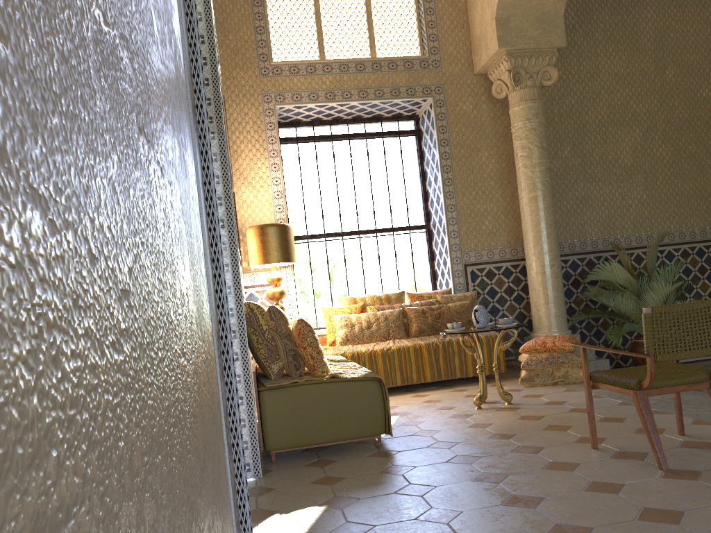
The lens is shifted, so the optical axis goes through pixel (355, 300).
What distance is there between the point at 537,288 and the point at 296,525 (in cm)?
734

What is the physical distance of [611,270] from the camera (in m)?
10.3

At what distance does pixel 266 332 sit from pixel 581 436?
3.17 m

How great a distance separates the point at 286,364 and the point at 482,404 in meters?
2.75

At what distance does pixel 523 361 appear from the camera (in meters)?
8.85

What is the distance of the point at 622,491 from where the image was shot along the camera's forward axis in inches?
164

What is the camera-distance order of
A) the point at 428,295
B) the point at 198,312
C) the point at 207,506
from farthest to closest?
the point at 428,295 > the point at 198,312 > the point at 207,506

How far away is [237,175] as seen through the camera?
10.4 meters

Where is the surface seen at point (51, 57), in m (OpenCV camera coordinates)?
(-0.22, -0.17, 0.43)

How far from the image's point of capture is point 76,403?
0.41m

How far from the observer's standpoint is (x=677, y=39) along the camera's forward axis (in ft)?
38.9

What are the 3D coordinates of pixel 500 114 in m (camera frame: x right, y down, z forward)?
(2.65, -3.41, 11.21)

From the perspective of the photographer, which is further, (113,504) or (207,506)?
(207,506)

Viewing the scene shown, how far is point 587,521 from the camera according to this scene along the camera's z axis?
373 cm

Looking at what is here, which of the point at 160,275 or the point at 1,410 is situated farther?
the point at 160,275

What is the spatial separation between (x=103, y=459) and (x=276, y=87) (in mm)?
10863

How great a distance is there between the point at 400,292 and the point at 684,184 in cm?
603

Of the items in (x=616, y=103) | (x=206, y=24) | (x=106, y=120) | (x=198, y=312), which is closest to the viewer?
(x=106, y=120)

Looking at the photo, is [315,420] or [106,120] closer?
[106,120]

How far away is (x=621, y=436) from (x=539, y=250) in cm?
525

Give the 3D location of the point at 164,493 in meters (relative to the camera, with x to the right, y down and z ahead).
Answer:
(-0.22, 0.22, 0.70)

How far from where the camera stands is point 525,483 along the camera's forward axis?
180 inches

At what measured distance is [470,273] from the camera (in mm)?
11070
